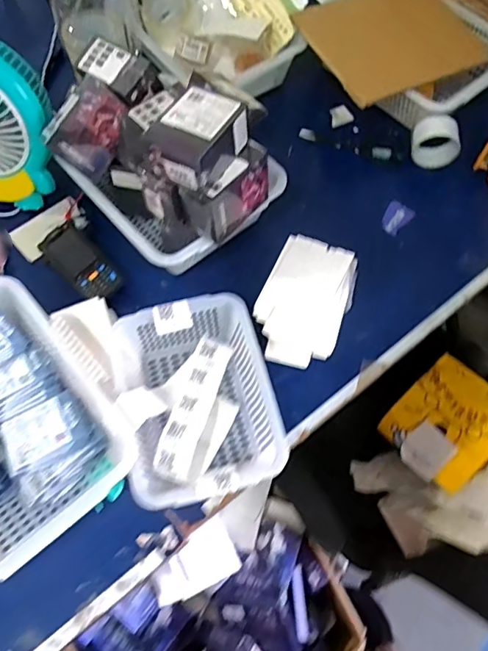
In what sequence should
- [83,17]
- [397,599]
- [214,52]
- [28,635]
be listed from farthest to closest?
[397,599]
[214,52]
[83,17]
[28,635]

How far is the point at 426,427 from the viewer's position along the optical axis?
96.2cm

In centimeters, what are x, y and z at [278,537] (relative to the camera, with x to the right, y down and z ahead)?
(5.5, 33.6, 79.7)

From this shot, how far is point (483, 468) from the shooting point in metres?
0.92

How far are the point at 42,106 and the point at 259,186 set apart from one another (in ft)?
1.21

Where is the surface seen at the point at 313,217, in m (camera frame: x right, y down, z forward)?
(0.123, -0.193, 0.894)

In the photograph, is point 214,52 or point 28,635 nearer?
point 28,635

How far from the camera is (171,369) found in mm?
783

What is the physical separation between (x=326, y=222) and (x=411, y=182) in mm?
203

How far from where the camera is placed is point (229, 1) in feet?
3.45

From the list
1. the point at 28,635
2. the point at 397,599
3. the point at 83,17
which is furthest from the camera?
the point at 397,599

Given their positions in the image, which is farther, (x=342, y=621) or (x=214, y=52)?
(x=214, y=52)

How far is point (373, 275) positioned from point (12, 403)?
589 millimetres

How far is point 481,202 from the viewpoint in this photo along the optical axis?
94.5 centimetres

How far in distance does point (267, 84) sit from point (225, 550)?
2.898 feet

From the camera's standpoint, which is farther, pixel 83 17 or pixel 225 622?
pixel 83 17

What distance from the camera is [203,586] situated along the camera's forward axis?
2.490 feet

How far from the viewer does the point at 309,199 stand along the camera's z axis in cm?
91.9

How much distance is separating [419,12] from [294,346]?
0.73 m

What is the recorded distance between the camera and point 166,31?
3.575ft

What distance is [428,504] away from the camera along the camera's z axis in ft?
2.89

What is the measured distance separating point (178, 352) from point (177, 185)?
253 millimetres

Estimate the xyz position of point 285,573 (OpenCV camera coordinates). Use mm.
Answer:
(64, 384, 779)
